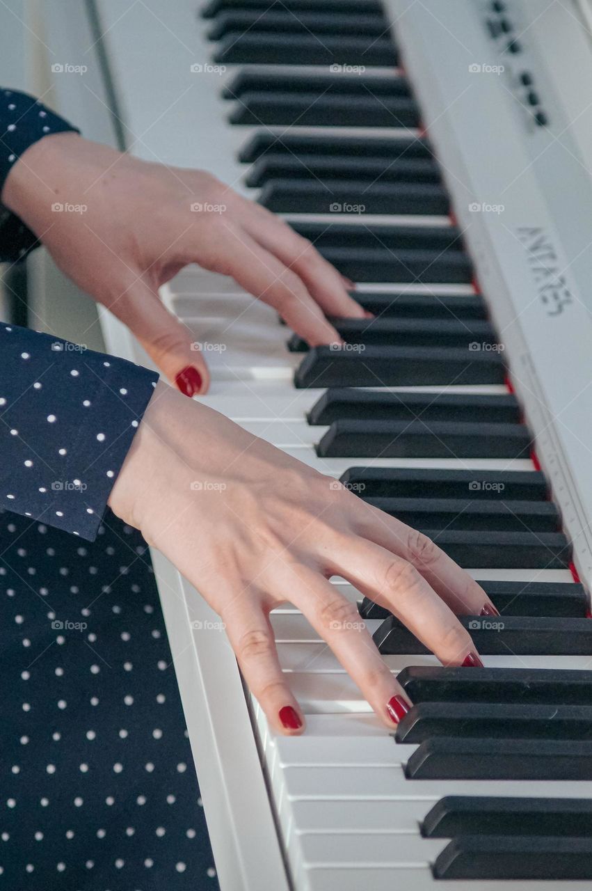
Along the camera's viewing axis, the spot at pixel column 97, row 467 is 662 millimetres out.
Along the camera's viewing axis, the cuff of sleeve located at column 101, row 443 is 662 millimetres out.
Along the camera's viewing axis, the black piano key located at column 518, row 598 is 663 millimetres out.
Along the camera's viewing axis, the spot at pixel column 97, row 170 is 802 millimetres out.
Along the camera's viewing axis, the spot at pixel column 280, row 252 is 783 millimetres out.
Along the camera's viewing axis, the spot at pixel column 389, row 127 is 864 millimetres out.
